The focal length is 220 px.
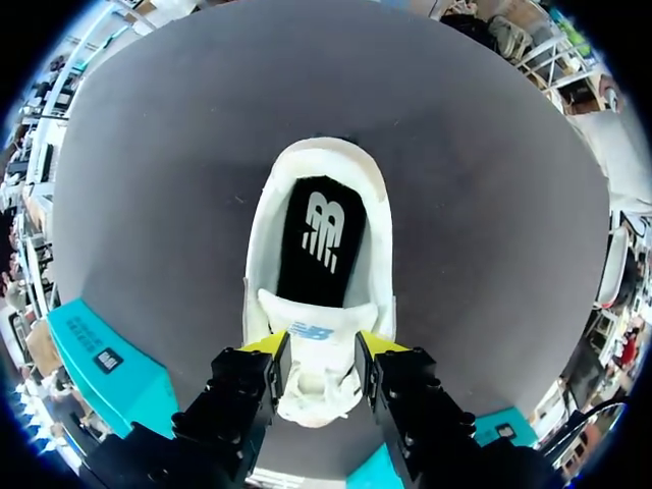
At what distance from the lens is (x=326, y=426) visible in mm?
257

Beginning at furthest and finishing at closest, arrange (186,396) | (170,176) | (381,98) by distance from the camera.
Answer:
(186,396) → (170,176) → (381,98)

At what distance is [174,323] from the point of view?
9.29 inches

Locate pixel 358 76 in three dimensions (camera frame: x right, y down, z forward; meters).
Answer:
(0.036, -0.186, 0.175)

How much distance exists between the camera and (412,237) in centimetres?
20.2

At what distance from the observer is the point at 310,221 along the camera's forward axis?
0.529ft

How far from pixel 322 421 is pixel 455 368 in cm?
19.8

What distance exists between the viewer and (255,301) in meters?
0.131

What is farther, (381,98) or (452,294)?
(452,294)

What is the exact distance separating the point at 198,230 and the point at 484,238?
0.325 m

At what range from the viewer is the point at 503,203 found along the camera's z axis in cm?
18.9

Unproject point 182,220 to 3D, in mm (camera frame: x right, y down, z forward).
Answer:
(-164, -34, 210)

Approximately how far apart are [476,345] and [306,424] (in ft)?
0.790

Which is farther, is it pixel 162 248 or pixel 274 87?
pixel 162 248

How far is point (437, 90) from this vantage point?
171mm

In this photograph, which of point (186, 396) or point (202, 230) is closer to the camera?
point (202, 230)

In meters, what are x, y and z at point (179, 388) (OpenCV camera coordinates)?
(-0.263, 0.253, 0.265)

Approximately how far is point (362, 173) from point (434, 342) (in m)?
0.227

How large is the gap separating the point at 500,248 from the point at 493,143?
13.0cm

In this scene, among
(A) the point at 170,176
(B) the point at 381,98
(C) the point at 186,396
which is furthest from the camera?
(C) the point at 186,396

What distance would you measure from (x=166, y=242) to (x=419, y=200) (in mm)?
293

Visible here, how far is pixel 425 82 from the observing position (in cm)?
17.0

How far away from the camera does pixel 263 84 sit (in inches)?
7.06
